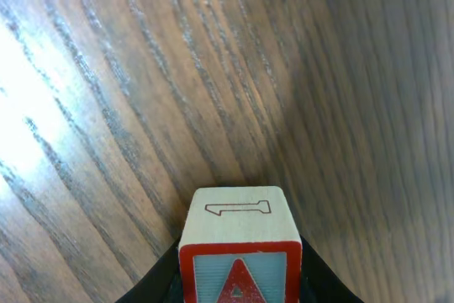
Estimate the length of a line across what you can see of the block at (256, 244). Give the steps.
Actual span ≈ 3.1 cm
Edge pixels: (179, 244), (301, 244)
Apparent span = 301 - 179 = 122 px
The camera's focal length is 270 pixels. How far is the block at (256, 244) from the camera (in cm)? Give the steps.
Depth = focal length × actual span / apparent span = 270 × 3.1 / 122 = 6.9 cm
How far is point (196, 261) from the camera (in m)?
0.07
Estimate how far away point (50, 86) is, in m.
0.07
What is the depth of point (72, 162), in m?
0.08
